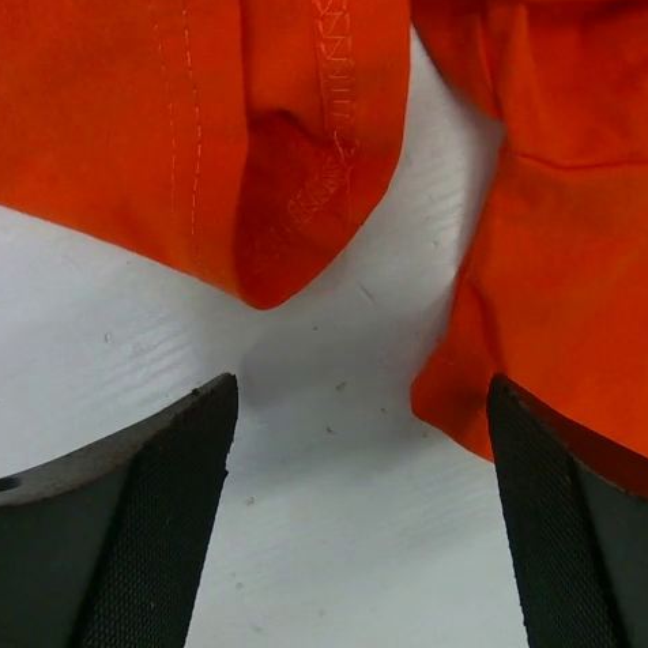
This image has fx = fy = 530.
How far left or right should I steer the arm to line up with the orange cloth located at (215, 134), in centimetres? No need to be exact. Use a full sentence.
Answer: The side offset from the fingertips to the orange cloth located at (215, 134) works out to 3 centimetres to the left.
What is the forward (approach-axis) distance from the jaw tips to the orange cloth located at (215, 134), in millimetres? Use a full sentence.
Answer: The approach-axis offset between the TCP and the orange cloth located at (215, 134) is 26 millimetres.
